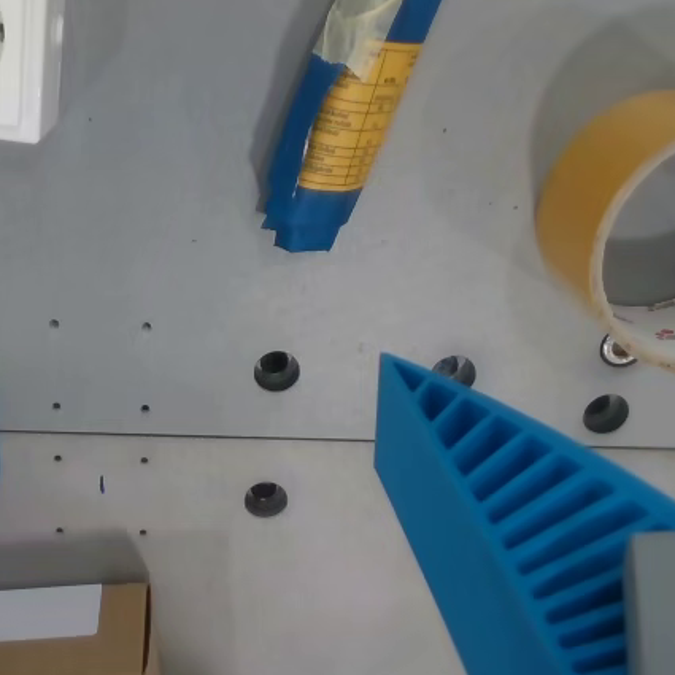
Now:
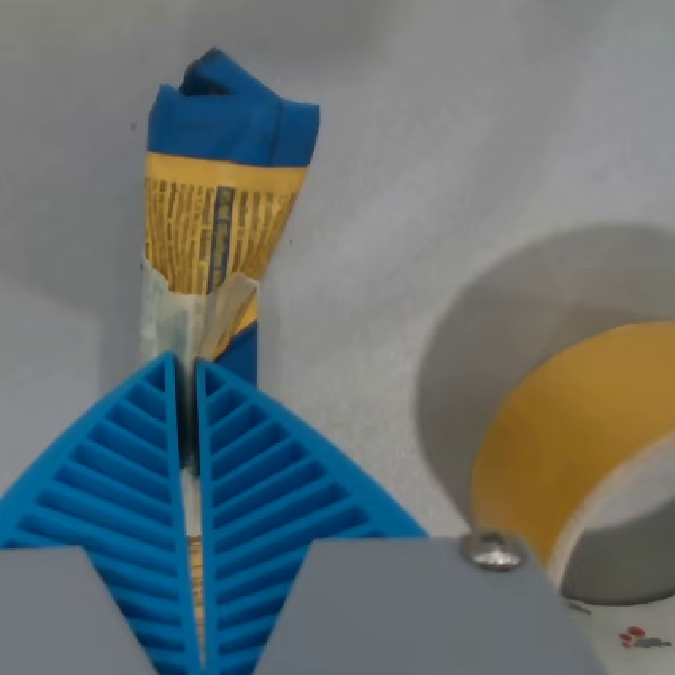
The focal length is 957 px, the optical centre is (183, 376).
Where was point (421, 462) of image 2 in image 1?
[525, 139]
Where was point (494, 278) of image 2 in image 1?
[634, 18]
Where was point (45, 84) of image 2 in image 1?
out of view
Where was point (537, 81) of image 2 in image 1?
out of view
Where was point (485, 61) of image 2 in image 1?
out of view
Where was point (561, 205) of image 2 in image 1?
out of view
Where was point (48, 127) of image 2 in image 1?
out of view
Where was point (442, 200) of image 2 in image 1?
out of view
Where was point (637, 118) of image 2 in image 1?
out of view
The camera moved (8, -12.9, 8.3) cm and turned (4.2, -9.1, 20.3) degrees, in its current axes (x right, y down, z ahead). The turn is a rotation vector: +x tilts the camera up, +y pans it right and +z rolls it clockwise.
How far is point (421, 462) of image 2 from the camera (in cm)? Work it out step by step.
Match in image 1: (525, 139)
Lens distortion: small
Without the rotation = (525, 139) rotated by (-4.2, 9.1, -20.3) degrees = (597, 63)
Shift in y = 63 − 462 = -399 px
Pixels from centre = 63 − 376 = -313 px
Depth = (focal length × move down − pixels from centre × move ahead) / shift = (957 × (-12.9) − (-313) × 8.3) / (-399) = (-12345.3 − (-2597.9)) / (-399) = -9747.4 / (-399) = 24.4 cm
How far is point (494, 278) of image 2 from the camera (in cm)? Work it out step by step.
Match in image 1: (634, 18)
Lens distortion: small
Without the rotation = (634, 18) rotated by (-4.2, 9.1, -20.3) degrees = (661, -97)
Shift in y = -97 − 278 = -375 px
Pixels from centre = -97 − 376 = -473 px
Depth = (focal length × move down − pixels from centre × move ahead) / shift = (957 × (-12.9) − (-473) × 8.3) / (-375) = (-12345.3 − (-3925.9)) / (-375) = -8419.4 / (-375) = 22.5 cm
